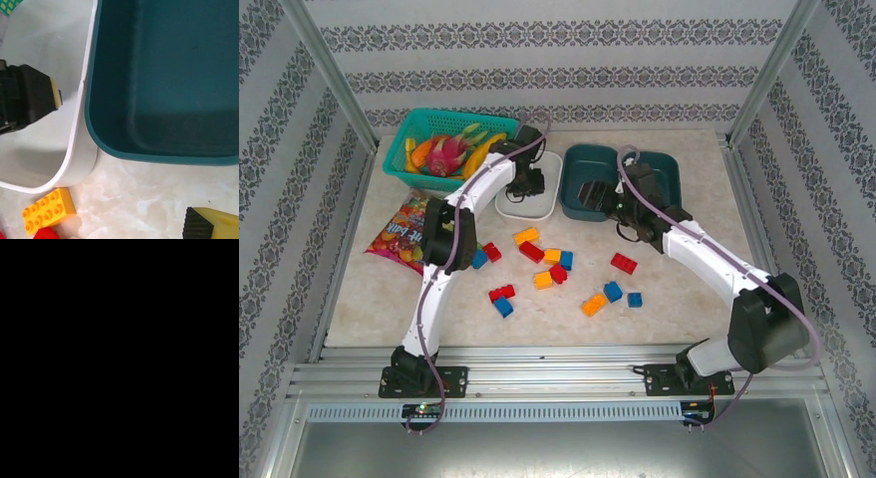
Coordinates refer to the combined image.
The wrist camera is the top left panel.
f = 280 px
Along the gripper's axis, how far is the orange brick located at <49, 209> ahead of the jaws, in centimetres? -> It's 16.8 cm.
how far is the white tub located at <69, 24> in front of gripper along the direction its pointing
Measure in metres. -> Close to 0.335 m.
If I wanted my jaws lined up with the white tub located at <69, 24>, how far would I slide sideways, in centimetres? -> Approximately 1.8 cm to the left.
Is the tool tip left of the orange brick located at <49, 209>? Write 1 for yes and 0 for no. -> 0
